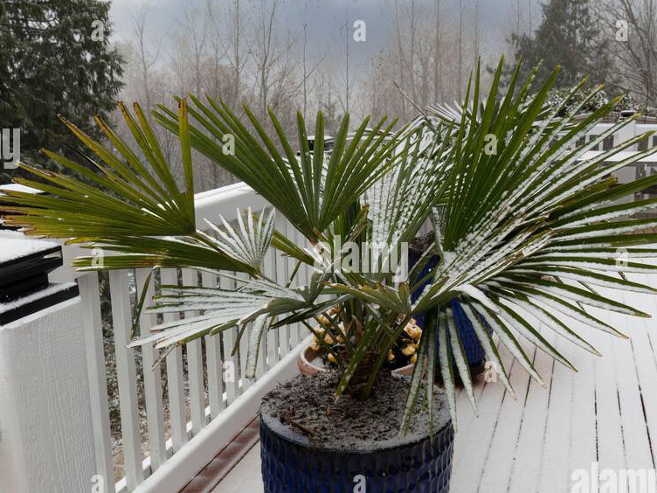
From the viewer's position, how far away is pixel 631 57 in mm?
17617

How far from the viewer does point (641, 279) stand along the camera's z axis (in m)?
5.14

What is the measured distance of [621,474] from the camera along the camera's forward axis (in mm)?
2366

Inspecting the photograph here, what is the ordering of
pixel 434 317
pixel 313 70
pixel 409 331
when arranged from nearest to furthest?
pixel 434 317 → pixel 409 331 → pixel 313 70

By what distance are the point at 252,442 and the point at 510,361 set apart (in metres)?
1.50

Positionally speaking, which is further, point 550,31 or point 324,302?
point 550,31

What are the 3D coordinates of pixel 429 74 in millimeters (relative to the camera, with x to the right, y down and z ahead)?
(2160, -3626, 15759)

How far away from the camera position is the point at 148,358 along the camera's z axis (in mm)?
1983

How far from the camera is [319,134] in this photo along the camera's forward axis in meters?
1.49

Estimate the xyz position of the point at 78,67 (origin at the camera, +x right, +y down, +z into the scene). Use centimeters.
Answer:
(-480, -341, 1461)

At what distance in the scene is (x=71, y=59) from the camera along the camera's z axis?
577 inches

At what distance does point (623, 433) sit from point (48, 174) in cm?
228

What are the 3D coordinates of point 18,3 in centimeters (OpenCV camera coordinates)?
(-567, -444, 1409)

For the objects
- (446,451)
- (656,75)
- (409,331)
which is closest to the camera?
(446,451)

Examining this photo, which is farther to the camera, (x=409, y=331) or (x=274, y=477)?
(x=409, y=331)

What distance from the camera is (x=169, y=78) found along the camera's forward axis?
1471 centimetres

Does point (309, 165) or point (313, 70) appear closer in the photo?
point (309, 165)

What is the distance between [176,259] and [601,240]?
0.80m

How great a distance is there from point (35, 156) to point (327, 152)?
1208cm

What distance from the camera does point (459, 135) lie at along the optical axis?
1.48 m

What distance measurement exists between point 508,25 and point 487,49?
1697 mm

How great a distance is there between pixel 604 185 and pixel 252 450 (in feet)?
5.42

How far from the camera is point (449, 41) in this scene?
15863mm
